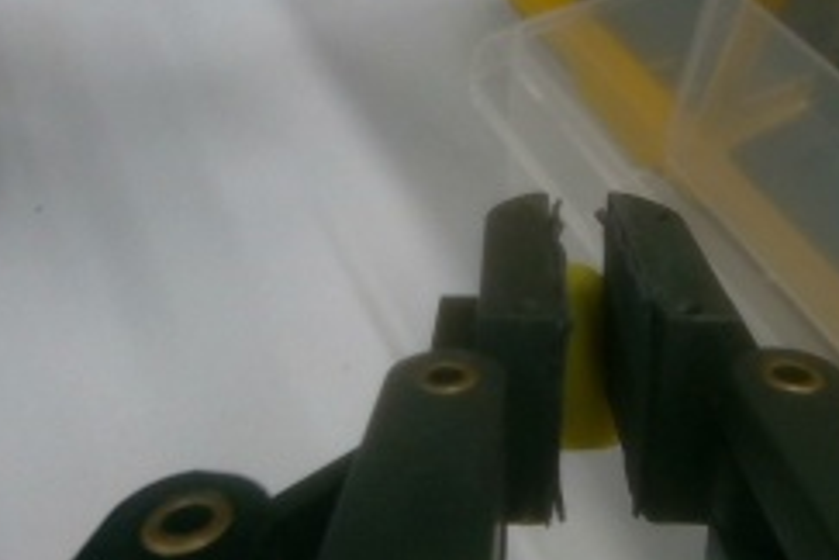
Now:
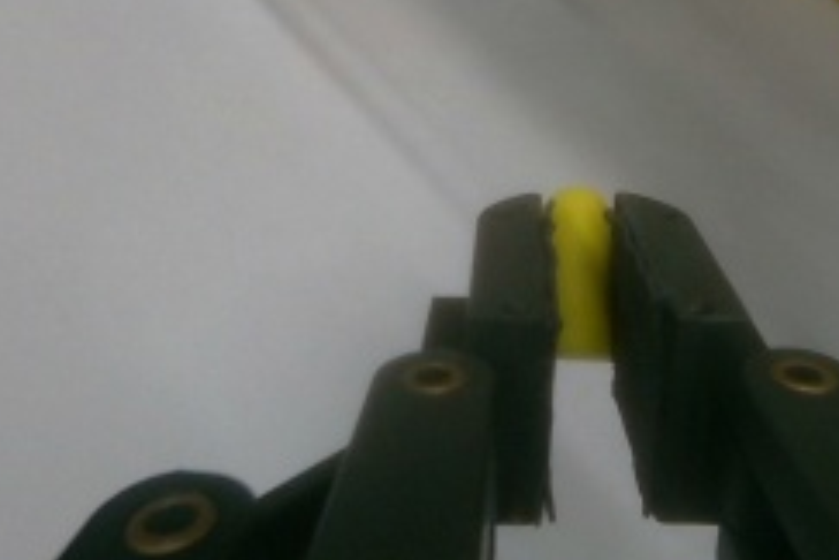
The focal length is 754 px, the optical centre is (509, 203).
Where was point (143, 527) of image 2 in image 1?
on the gripper
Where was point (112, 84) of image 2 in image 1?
out of view
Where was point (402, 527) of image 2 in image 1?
on the gripper
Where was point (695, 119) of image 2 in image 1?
out of view
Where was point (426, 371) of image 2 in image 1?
on the gripper
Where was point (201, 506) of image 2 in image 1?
on the gripper
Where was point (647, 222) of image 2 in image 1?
on the gripper
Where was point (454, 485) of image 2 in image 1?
on the gripper
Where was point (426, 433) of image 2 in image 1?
on the gripper
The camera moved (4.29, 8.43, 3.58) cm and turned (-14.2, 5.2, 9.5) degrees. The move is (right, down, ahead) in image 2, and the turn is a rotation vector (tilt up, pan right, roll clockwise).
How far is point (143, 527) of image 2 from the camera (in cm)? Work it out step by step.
Same point in image 1: it moves with the camera, so can't triangulate
Depth by eye ≈ 5.6 cm
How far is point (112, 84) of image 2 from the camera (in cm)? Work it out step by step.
Same point in image 1: out of view, so can't triangulate
Depth by eye ≈ 17.6 cm
